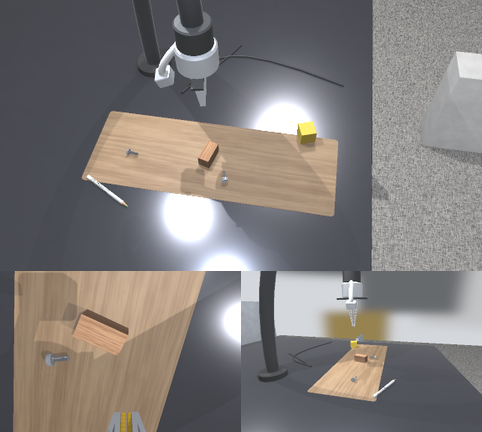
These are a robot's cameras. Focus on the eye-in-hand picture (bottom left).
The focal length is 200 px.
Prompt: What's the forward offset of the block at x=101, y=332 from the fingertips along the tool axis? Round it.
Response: 13 centimeters

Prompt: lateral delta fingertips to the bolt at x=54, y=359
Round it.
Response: Left by 9 centimeters

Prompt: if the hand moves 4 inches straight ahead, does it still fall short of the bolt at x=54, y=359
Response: Yes

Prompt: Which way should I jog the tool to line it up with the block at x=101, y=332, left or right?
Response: Left

